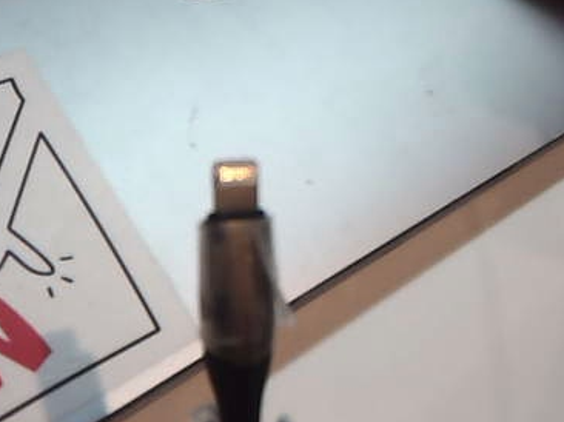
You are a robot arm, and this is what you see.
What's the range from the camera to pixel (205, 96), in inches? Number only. 7.8
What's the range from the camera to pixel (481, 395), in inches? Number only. 7.9
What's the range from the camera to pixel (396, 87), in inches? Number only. 8.7
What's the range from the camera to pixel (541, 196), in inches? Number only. 9.5
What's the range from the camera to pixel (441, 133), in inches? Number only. 8.5
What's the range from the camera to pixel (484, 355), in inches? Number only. 8.1
